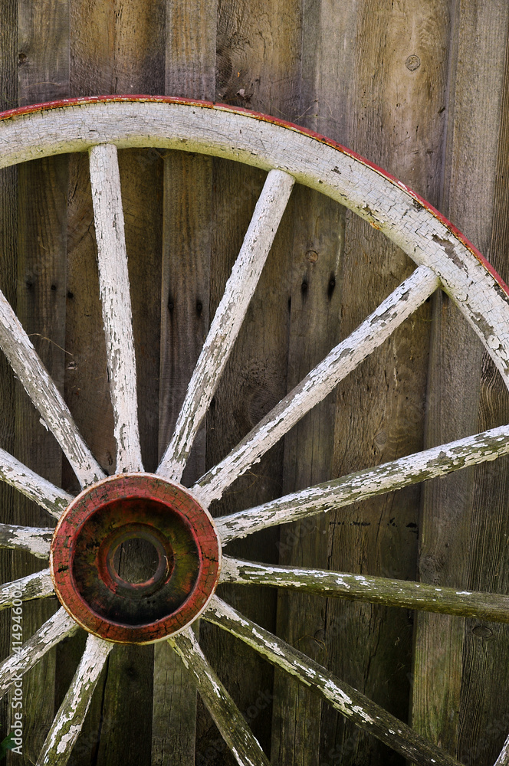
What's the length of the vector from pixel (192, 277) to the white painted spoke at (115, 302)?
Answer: 16.7 centimetres
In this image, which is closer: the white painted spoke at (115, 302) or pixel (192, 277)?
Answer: the white painted spoke at (115, 302)
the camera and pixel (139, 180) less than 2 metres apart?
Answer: yes
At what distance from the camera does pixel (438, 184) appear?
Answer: 103.9 centimetres
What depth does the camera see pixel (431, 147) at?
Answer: 104.0 centimetres
